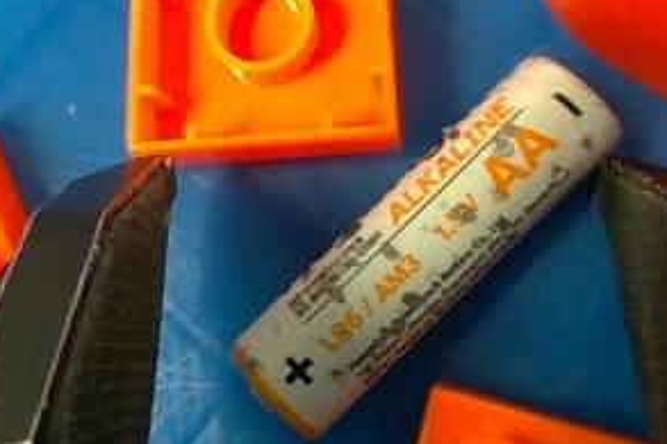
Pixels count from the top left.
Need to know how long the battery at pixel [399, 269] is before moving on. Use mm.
49 mm

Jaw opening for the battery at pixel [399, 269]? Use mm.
13 mm

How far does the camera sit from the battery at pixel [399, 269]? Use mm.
97 mm

